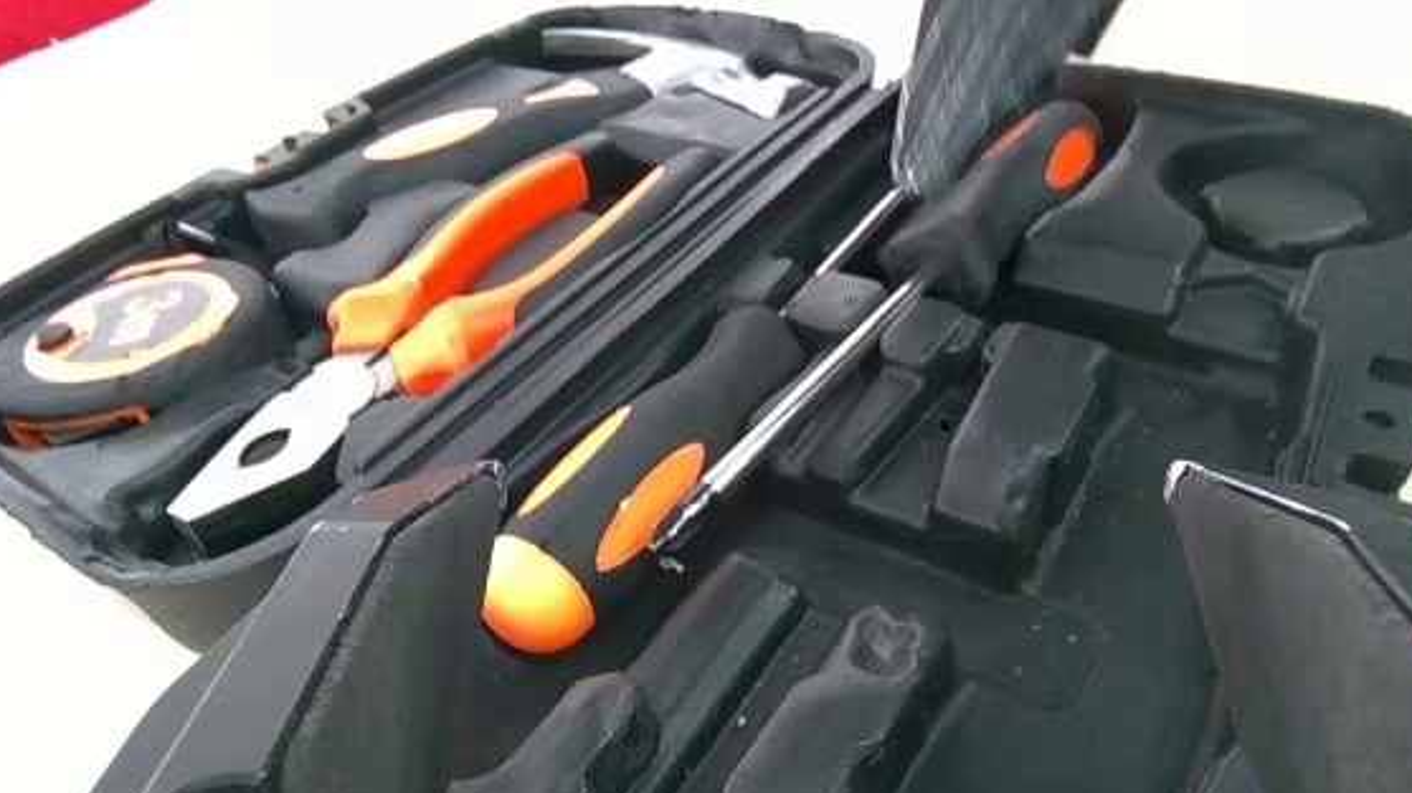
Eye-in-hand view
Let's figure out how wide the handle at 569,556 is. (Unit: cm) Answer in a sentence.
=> I'd estimate 2.0 centimeters.
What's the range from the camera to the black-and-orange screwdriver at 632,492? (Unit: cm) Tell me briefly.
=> About 17.6 centimeters.
